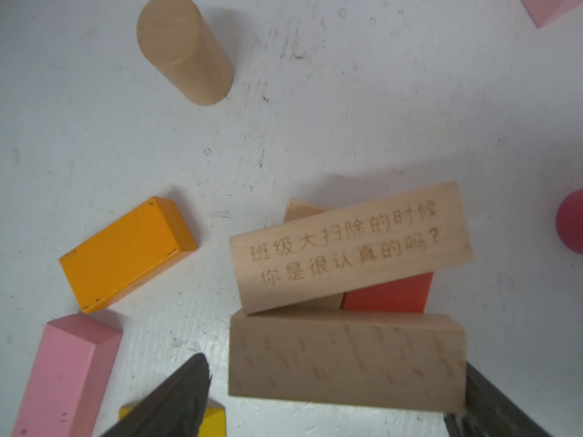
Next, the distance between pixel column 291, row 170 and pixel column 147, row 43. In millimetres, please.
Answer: approx. 75 mm
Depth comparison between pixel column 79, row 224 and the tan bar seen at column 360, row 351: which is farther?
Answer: pixel column 79, row 224
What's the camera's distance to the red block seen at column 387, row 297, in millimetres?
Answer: approx. 87 mm
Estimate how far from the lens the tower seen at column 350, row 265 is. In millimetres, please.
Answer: approx. 77 mm
